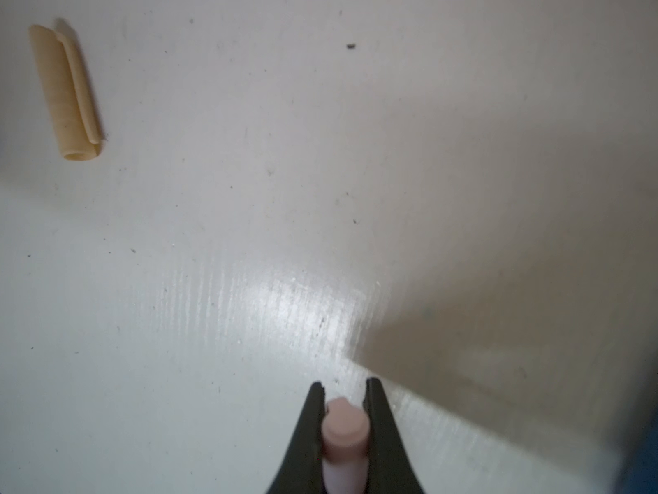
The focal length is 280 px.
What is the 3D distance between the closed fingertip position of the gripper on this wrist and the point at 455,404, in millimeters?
43

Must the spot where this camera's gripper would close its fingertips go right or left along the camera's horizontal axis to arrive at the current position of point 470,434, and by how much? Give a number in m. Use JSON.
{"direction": "right", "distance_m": 0.048}

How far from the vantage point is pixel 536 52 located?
74 mm

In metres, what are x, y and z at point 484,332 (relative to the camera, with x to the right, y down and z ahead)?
(0.053, 0.027, 0.092)

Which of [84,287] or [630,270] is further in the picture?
[84,287]

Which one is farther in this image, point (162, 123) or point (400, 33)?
point (162, 123)

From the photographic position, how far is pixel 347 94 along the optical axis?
9.5 cm

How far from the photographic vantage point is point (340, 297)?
0.360 feet

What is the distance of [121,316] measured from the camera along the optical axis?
0.160m

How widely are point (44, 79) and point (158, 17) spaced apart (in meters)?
0.066

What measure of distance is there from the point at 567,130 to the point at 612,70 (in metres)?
0.016

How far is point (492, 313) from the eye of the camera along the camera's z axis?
0.296 ft

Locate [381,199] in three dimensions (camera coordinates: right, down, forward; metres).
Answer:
(0.019, -0.016, 0.097)

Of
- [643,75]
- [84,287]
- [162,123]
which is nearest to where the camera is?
[643,75]

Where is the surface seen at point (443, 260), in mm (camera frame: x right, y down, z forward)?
(40, 4, 93)

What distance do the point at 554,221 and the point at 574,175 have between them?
1.3 centimetres

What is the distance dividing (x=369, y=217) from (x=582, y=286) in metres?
0.068

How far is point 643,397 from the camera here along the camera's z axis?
0.079 metres

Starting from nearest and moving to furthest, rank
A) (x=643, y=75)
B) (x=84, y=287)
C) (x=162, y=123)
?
1. (x=643, y=75)
2. (x=162, y=123)
3. (x=84, y=287)

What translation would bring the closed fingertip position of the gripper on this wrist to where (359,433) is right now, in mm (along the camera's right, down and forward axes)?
(4, -3, -24)

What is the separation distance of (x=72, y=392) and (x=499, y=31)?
286 millimetres

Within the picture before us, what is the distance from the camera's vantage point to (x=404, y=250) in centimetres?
9.7

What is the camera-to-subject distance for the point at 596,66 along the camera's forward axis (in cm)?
7.0

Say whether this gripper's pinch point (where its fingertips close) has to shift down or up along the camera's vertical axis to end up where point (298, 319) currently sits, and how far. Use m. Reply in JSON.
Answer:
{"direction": "up", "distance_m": 0.019}

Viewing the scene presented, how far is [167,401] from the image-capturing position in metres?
0.158

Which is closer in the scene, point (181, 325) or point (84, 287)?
point (181, 325)

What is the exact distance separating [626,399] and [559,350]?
0.022 metres
